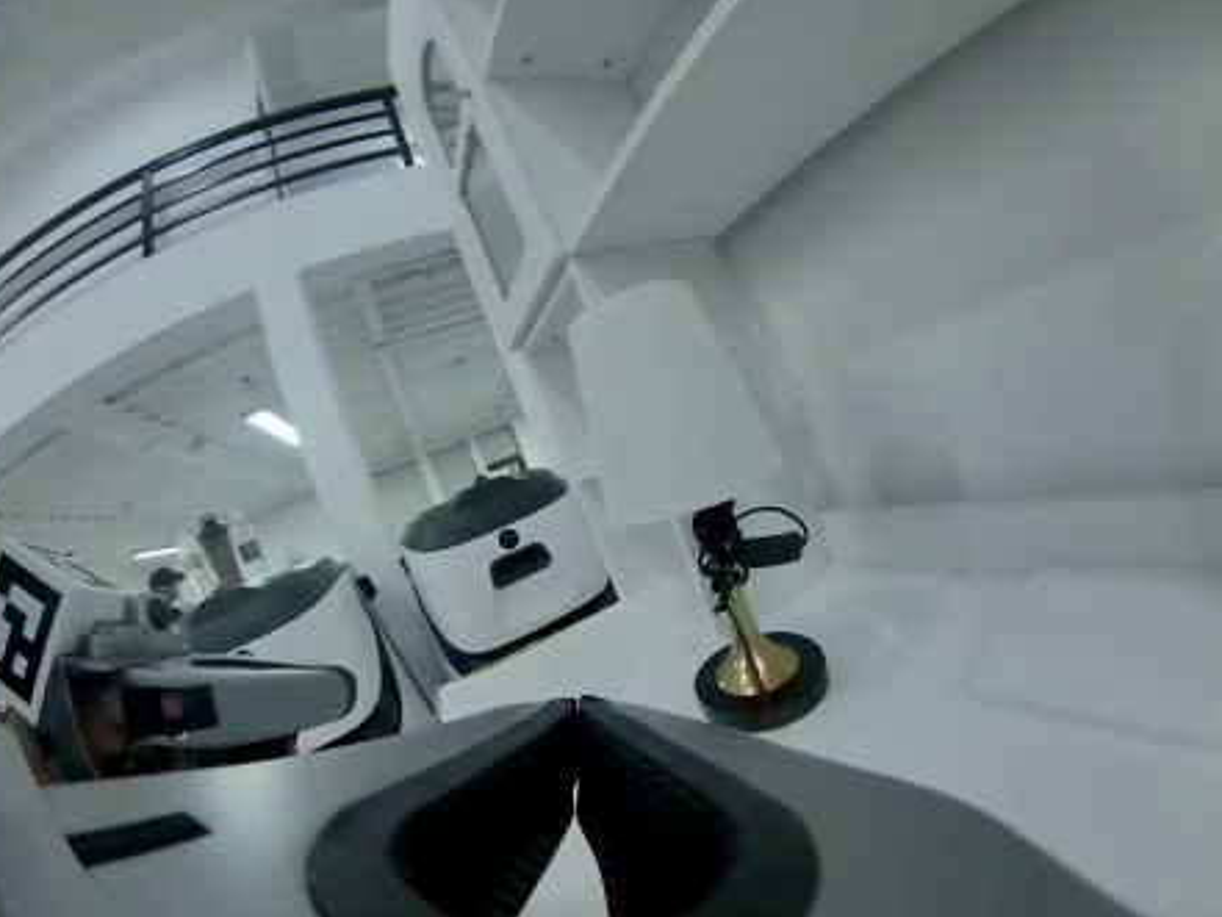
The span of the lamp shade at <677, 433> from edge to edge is 124mm.
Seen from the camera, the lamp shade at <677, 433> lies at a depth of 296mm.
